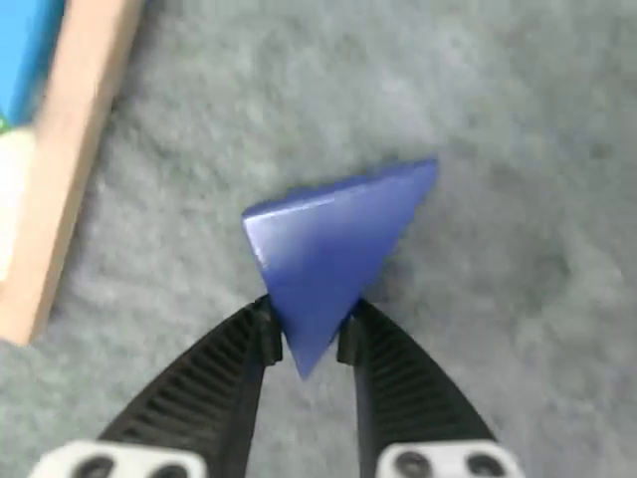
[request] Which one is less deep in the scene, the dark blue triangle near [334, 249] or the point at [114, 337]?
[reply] dark blue triangle near [334, 249]
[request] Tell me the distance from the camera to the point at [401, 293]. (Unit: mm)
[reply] 122
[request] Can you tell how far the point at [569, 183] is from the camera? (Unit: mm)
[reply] 108
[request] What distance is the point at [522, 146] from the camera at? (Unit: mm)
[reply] 105
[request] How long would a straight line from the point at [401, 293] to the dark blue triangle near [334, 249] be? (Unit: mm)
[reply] 28
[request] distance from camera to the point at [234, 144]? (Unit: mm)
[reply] 106
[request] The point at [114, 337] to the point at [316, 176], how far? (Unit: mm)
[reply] 75
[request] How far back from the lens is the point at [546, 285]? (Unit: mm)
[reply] 120
